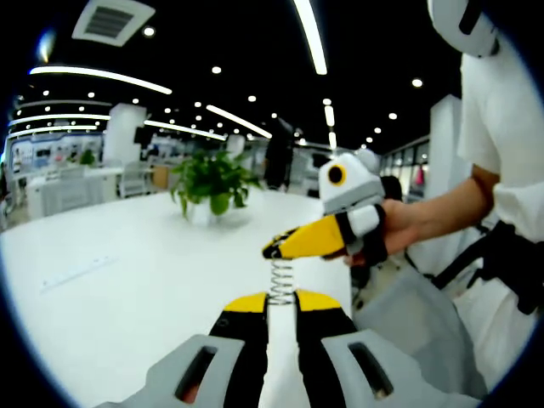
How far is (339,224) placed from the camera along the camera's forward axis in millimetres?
131

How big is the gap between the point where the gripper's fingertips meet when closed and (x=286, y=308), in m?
0.256

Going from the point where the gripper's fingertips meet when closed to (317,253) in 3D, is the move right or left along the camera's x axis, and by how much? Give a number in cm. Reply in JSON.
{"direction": "right", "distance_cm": 2.5}

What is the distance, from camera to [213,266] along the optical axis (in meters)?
0.431

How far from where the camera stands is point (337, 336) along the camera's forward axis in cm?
5.6

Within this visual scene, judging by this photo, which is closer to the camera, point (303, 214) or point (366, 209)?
point (366, 209)

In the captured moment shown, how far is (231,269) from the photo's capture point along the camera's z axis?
431 mm

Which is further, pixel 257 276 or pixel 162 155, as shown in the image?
pixel 162 155

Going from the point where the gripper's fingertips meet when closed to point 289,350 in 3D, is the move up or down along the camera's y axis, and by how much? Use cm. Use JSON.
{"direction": "down", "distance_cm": 16.9}

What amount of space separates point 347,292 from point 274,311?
19.5 cm

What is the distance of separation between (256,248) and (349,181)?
43.3 cm

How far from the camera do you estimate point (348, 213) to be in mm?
143

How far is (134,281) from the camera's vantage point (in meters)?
0.281

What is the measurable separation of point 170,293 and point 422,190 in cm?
304.8

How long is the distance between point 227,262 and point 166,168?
13.075 ft

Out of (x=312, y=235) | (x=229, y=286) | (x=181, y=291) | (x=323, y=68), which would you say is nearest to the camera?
(x=312, y=235)

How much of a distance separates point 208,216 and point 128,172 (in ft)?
8.573

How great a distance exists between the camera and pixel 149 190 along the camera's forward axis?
264.4 cm

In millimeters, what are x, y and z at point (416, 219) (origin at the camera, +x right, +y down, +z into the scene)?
(190, 15, 195)

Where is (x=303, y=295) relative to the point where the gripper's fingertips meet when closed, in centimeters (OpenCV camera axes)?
(1.2, -0.7, -1.9)

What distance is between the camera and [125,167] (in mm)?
2049

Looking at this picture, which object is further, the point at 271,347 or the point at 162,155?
the point at 162,155

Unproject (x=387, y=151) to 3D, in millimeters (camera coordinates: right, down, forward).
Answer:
(3830, -1981, 5260)

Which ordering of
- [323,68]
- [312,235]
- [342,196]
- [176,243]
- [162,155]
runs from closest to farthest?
[312,235] < [342,196] < [176,243] < [323,68] < [162,155]

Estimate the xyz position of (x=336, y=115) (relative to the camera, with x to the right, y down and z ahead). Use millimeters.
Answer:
(1601, -2547, 4288)

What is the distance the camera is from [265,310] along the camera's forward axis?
0.266ft

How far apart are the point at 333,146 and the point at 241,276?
6131mm
